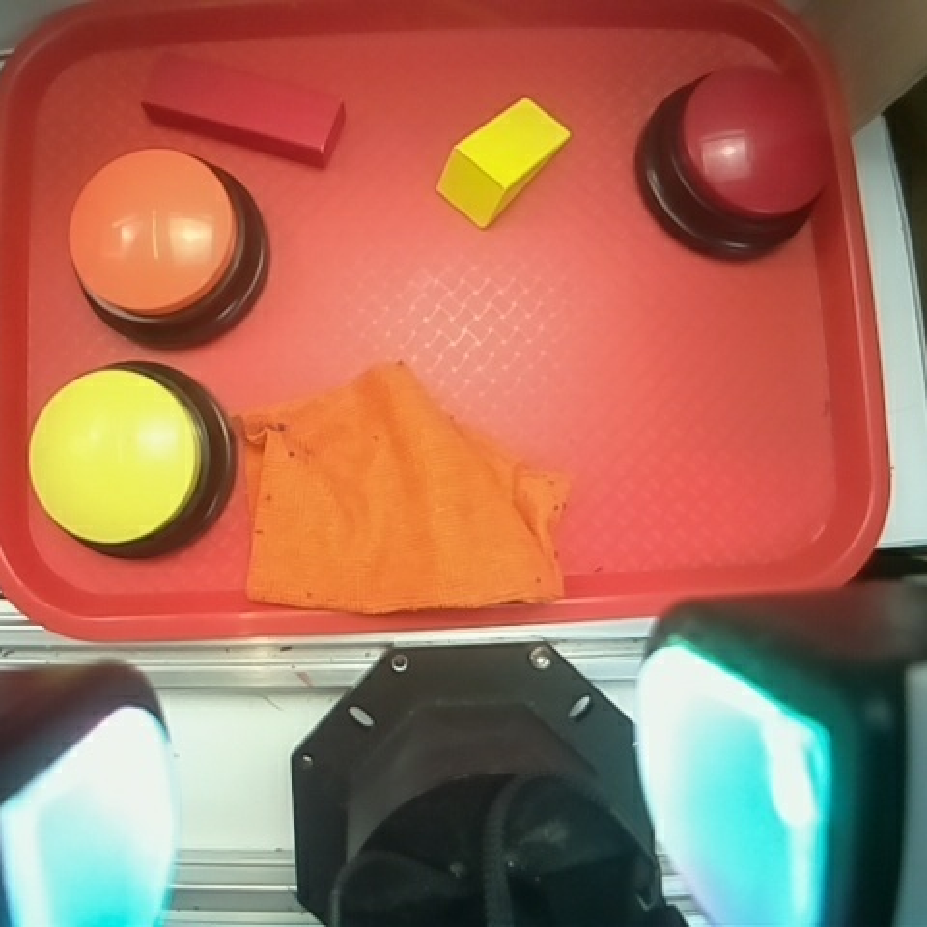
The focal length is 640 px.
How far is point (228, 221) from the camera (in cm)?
26.6
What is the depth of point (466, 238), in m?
0.298
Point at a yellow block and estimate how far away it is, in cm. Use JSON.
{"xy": [489, 168], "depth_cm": 27.7}
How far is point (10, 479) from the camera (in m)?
0.281
